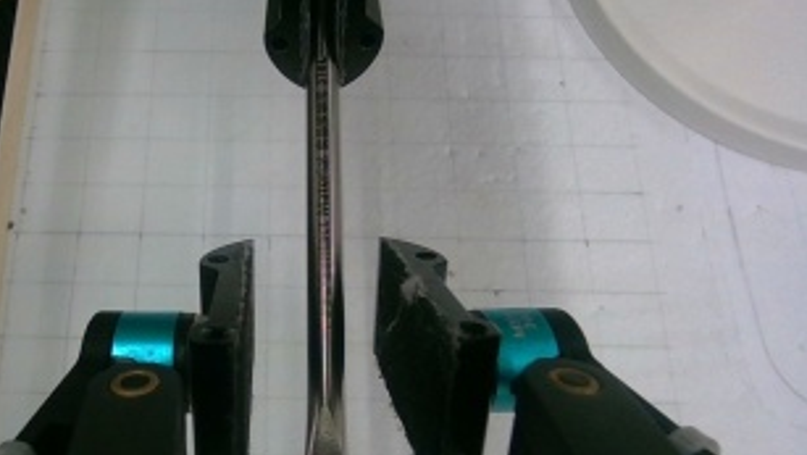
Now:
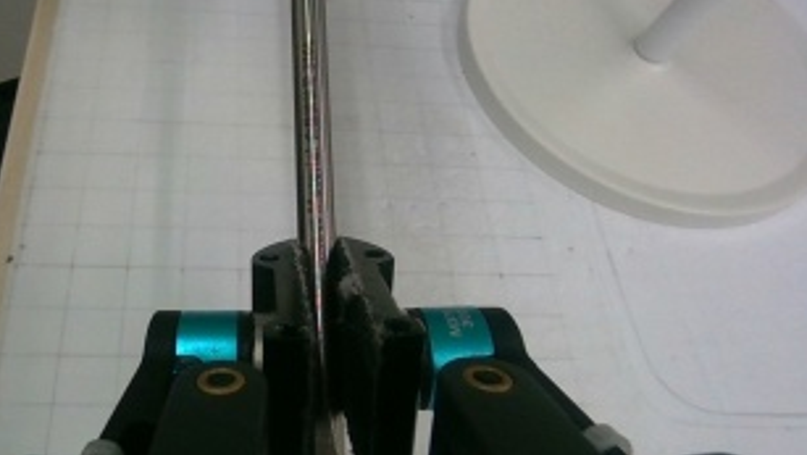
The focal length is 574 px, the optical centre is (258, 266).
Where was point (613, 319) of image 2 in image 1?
[727, 297]
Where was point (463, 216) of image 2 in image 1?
[544, 166]
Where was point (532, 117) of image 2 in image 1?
[645, 31]
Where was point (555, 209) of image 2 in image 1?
[664, 154]
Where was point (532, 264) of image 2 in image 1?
[627, 227]
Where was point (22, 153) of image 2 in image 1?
[20, 97]
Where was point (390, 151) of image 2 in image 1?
[456, 82]
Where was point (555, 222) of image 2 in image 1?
[663, 171]
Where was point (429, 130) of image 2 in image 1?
[508, 52]
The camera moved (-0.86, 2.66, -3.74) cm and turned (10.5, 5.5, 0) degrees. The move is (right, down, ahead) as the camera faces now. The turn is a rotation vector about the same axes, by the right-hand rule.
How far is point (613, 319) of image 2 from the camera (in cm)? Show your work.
In image 1: (727, 297)
Lens distortion: small
With the camera's turn undone = (727, 297) rotated by (-10.5, -5.5, 0) degrees = (652, 399)
Disparity in y = 399 − 319 = 80 px
Pixels from centre = 399 − 266 = 133 px
Depth = (focal length × move down − pixels from centre × move ahead) ÷ disparity = (574 × 2.66 − 133 × (-3.74)) ÷ 80 = (1526.84 − (-497.42)) ÷ 80 = 2024.26 ÷ 80 = 25.3 cm
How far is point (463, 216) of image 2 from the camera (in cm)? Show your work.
In image 1: (544, 166)
Lens distortion: small
With the camera's turn undone = (544, 166) rotated by (-10.5, -5.5, 0) degrees = (475, 274)
Disparity in y = 274 − 216 = 58 px
Pixels from centre = 274 − 266 = 8 px
Depth = (focal length × move down − pixels from centre × move ahead) ÷ disparity = (574 × 2.66 − 8 × (-3.74)) ÷ 58 = (1526.84 − (-29.92)) ÷ 58 = 1556.76 ÷ 58 = 26.8 cm
